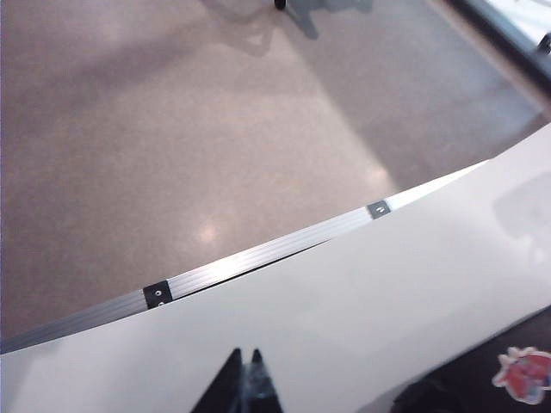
Between the surface at <502, 348> and the surface at <252, 165>, the object deeper in the scene is the surface at <252, 165>.
A straight line from the surface at <10, 43> to the surface at <431, 53> would be 1.54 m long.
The surface at <311, 40> is at a depth of 1.48 m.
The surface at <347, 124> sits 1.29 m from the camera.
